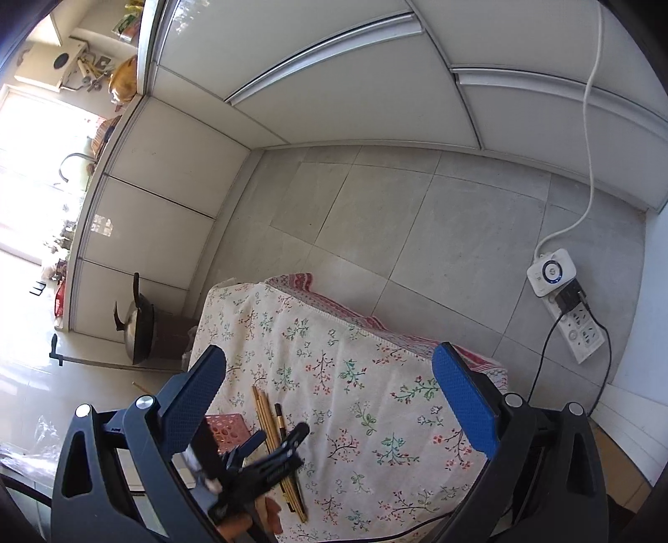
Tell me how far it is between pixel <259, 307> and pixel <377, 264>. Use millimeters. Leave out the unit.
311
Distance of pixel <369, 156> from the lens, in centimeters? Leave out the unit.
74.0
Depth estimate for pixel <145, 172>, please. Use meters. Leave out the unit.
0.858
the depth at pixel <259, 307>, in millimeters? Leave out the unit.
457
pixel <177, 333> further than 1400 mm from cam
no
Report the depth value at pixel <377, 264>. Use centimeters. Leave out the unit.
63.0
